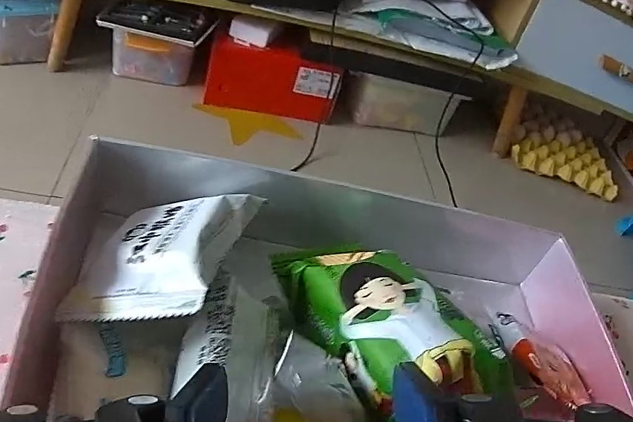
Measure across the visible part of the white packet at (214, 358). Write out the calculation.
True size: about 3.4 cm
Edges: (179, 355), (275, 365)
Size in pixels = sqrt((275 - 179)^2 + (365 - 355)^2) = 97 px
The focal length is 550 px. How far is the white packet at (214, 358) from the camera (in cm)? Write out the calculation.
Distance from the camera = focal length * true size / size in pixels = 550 * 3.4 / 97 = 19.3 cm
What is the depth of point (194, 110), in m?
0.89
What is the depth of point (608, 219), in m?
1.04
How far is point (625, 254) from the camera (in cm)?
98.0
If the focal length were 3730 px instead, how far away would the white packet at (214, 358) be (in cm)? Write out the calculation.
Distance from the camera = focal length * true size / size in pixels = 3730 * 3.4 / 97 = 130.7 cm
